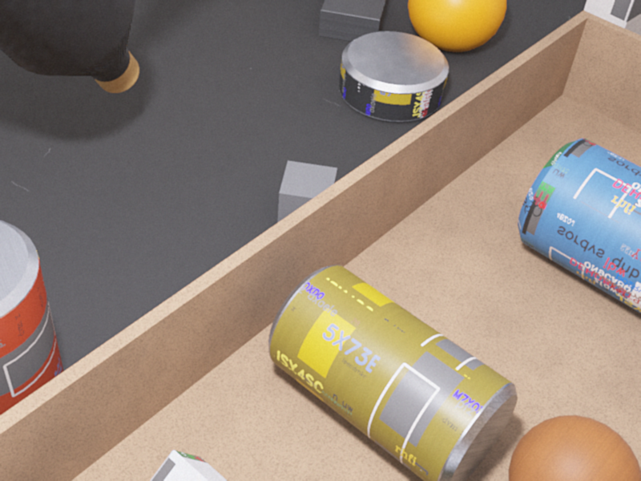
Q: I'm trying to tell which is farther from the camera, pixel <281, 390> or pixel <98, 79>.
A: Pixel <98, 79>.
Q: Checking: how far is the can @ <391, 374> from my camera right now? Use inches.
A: 16.7 inches.
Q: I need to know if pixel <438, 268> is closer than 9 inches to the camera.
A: No.
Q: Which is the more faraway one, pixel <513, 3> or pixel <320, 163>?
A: Pixel <513, 3>.
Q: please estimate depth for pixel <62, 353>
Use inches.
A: 19.5 inches.
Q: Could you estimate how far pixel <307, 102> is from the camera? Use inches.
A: 27.1 inches.
